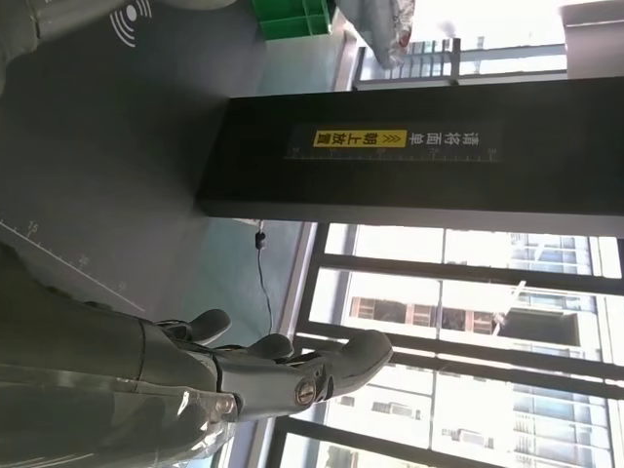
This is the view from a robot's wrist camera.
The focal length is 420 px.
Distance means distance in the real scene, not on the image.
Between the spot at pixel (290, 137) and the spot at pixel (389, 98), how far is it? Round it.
Approximately 11 centimetres.

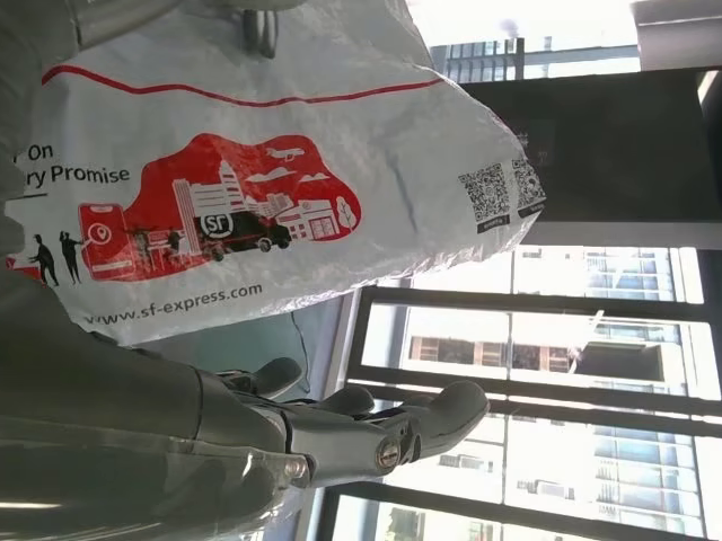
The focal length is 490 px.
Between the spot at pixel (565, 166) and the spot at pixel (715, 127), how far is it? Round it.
Approximately 11 centimetres.

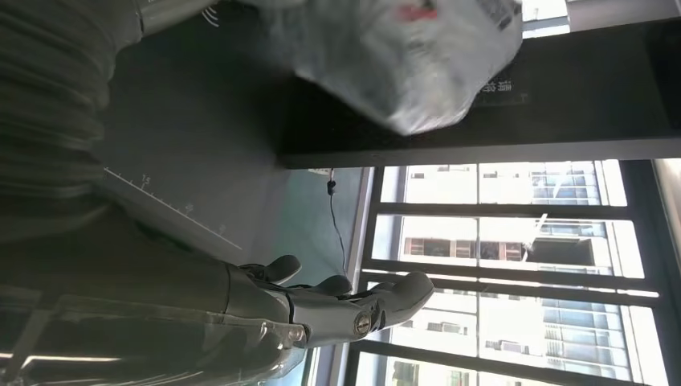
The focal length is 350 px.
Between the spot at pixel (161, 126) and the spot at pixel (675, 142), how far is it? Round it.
Approximately 45 centimetres.

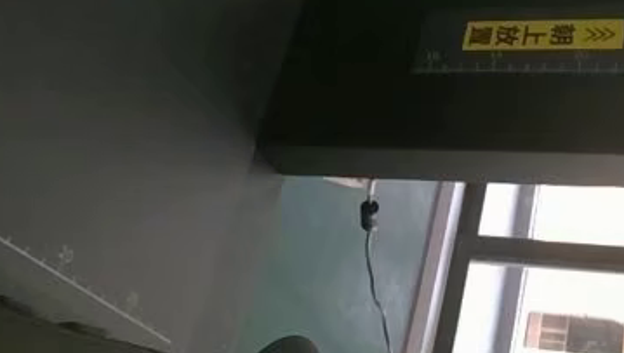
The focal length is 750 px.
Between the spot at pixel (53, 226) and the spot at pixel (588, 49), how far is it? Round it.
Approximately 29 centimetres.

